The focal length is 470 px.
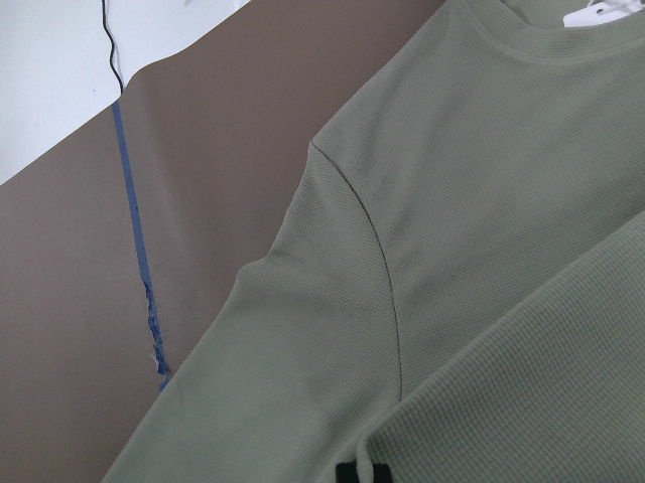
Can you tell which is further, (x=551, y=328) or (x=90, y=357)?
(x=90, y=357)

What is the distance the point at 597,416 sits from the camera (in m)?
0.188

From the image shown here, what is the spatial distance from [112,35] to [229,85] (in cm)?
40.1

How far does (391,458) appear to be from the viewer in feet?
0.546

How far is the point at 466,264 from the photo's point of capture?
0.938 ft

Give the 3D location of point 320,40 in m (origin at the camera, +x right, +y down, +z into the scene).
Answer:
(-0.002, -0.160, 0.373)

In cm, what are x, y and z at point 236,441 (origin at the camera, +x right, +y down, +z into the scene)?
(-6.2, 14.4, 33.2)

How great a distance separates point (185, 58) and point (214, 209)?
0.527ft

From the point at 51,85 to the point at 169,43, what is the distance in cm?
24.9

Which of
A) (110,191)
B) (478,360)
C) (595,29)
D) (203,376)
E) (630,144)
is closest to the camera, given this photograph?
(478,360)

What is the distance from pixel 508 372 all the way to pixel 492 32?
0.761ft

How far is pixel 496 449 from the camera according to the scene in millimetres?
176

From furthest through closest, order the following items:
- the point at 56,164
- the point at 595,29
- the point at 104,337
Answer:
the point at 56,164
the point at 104,337
the point at 595,29

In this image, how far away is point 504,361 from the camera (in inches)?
7.20

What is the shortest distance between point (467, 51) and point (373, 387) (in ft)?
0.761

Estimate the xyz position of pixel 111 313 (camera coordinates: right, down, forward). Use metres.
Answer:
(-0.189, 0.066, 0.415)

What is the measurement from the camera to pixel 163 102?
1.449 feet

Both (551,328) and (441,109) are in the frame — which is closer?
(551,328)

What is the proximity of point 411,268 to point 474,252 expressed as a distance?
0.132 feet

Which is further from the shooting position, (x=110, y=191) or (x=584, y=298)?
(x=110, y=191)

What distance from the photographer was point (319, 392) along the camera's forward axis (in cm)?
31.1

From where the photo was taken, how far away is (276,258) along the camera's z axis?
1.144 feet

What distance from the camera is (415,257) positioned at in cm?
30.1
